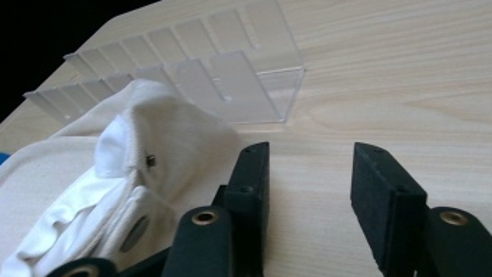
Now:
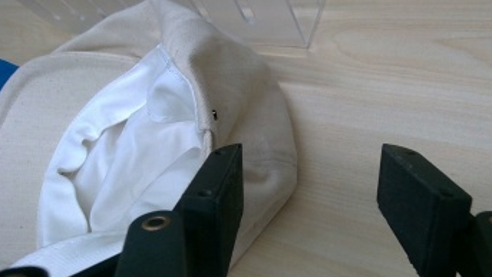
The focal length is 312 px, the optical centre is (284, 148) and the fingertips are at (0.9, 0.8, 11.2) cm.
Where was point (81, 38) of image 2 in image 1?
[74, 124]
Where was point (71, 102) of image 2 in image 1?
[54, 186]
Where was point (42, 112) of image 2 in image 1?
[23, 196]
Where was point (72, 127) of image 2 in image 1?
[49, 210]
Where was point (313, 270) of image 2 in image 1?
out of view
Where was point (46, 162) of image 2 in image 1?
[13, 249]
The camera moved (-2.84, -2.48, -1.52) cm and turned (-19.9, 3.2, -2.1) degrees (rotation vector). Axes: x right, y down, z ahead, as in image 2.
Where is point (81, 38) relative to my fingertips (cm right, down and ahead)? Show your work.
Same point in image 1: (74, 124)
Lens distortion: small
With the camera's turn undone = (74, 124) rotated by (19.9, -3.2, 2.1) degrees = (28, -6)
Parallax in x = 28 - 81 = -53 px
Pixels from centre = 28 - 284 = -256 px
Depth = (focal length · move right - pixels from centre · move ahead) / parallax = (312 · (-2.84) - (-256) · (-1.52)) / (-53) = (-886.08 - 389.12) / (-53) = -1275.2 / (-53) = 24.1 cm
Right of the camera ≈ -15.8 cm
Down from the camera ≈ -8.7 cm
Offset = (right, down, depth) - fingertips = (-15.8, -8.7, 24.1) - (0.9, 0.8, 11.2) = (-16.7, -9.5, 12.9) cm
Is that point where the fingertips would close? no
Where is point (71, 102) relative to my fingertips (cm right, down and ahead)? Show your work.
Same point in image 1: (54, 186)
Lens distortion: small
With the camera's turn undone = (54, 186) rotated by (19.9, -3.2, 2.1) degrees = (21, 66)
Parallax in x = 21 - 71 = -50 px
Pixels from centre = 21 - 284 = -263 px
Depth = (focal length · move right - pixels from centre · move ahead) / parallax = (312 · (-2.84) - (-263) · (-1.52)) / (-50) = (-886.08 - 399.76) / (-50) = -1285.84 / (-50) = 25.7 cm
Right of the camera ≈ -17.7 cm
Down from the camera ≈ -3.8 cm
Offset = (right, down, depth) - fingertips = (-17.7, -3.8, 25.7) - (0.9, 0.8, 11.2) = (-18.6, -4.6, 14.5) cm
Is that point where the fingertips would close? no
